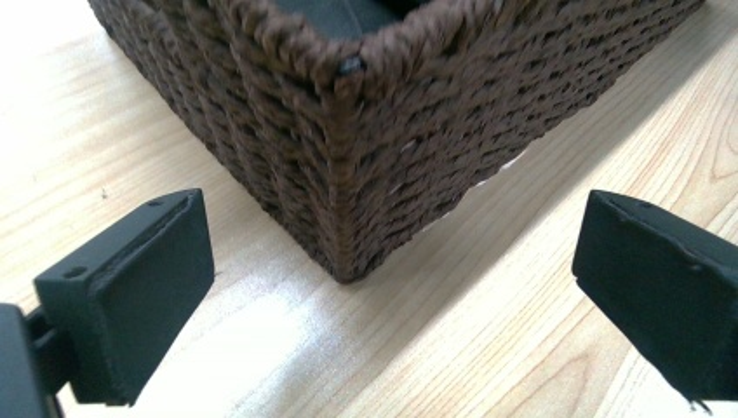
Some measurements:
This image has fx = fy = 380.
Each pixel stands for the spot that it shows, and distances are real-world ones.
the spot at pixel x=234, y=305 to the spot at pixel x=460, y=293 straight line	10.3 centimeters
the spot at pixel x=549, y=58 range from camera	13.9 centimeters
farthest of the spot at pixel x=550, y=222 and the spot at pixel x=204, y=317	The spot at pixel x=550, y=222
